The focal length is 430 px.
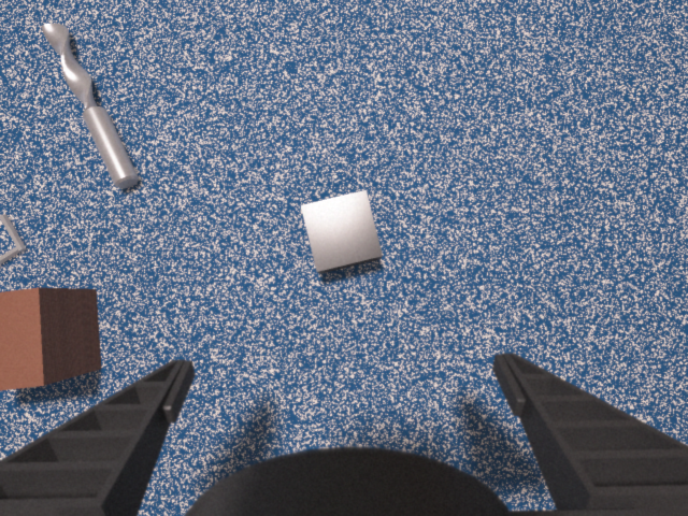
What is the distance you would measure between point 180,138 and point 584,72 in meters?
0.23

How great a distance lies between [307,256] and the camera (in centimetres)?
23.5

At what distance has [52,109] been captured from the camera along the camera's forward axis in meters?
0.25

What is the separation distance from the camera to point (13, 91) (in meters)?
0.25

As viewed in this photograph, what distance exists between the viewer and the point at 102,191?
24.1 cm

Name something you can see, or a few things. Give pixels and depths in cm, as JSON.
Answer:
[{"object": "block", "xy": [342, 232], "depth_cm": 21.5}, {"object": "cube", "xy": [47, 335], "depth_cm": 19.5}]

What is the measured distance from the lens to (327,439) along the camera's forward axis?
227 millimetres

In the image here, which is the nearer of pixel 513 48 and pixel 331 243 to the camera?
pixel 331 243

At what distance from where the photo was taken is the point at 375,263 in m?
0.23

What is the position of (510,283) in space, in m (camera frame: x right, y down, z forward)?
(0.090, 0.014, 0.232)

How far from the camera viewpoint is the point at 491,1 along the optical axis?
0.806 feet

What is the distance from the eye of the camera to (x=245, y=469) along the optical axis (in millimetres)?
67

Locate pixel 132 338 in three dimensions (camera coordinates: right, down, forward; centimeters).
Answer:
(-11.5, 4.4, 23.4)

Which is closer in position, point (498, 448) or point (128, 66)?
point (498, 448)

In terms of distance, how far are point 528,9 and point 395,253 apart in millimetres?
160

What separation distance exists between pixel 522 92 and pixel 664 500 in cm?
21.4

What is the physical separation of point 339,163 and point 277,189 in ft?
0.12
